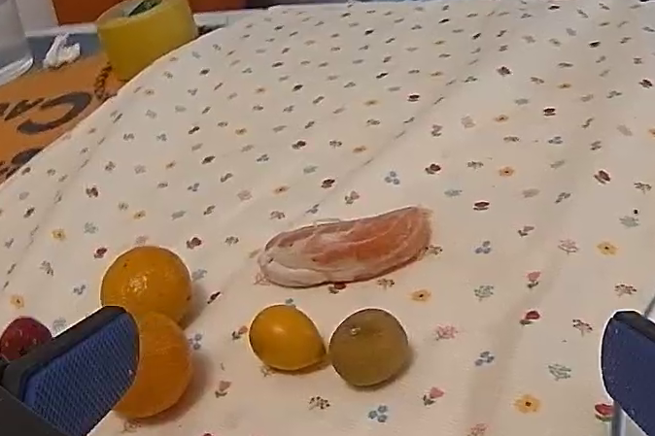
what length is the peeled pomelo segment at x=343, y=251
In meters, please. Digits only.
0.073
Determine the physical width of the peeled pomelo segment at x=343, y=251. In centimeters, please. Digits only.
2.5
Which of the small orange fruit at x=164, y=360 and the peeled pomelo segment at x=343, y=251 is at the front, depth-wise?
small orange fruit
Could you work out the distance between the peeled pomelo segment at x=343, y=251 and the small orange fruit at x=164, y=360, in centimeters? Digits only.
8.4
